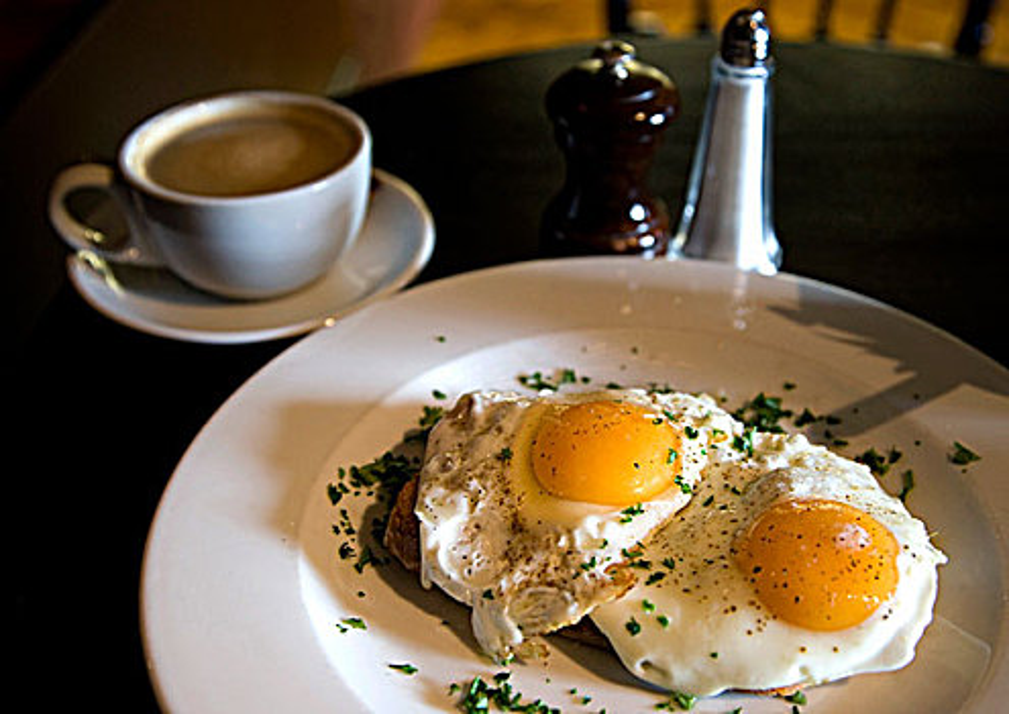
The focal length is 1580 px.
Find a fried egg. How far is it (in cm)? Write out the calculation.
Location: (775, 576)
Edge pixels: (600, 629), (926, 535)
Size in the image = √((926 - 600)² + (629 - 535)²) = 339 px
Actual size ≈ 10.4 cm
Depth = focal length · actual size / size in the image = 1580 · 10.4 / 339 = 48.5 cm
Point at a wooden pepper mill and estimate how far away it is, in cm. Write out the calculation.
Location: (608, 156)
Edge pixels: (602, 251), (616, 41)
Size in the image = √((616 - 602)² + (251 - 41)²) = 210 px
Actual size ≈ 8.1 cm
Depth = focal length · actual size / size in the image = 1580 · 8.1 / 210 = 60.9 cm
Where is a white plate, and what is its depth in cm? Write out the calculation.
Location: (284, 315)
Edge pixels: (104, 315), (431, 245)
Size in the image = √((431 - 104)² + (315 - 245)²) = 334 px
Actual size ≈ 13.5 cm
Depth = focal length · actual size / size in the image = 1580 · 13.5 / 334 = 63.9 cm
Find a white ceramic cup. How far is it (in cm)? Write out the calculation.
Location: (229, 215)
Edge pixels: (49, 215), (367, 178)
Size in the image = √((367 - 49)² + (215 - 178)²) = 320 px
Actual size ≈ 12.6 cm
Depth = focal length · actual size / size in the image = 1580 · 12.6 / 320 = 62.2 cm
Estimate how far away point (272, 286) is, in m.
0.628
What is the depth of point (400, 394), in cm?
56.4
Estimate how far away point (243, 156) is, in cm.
64.0
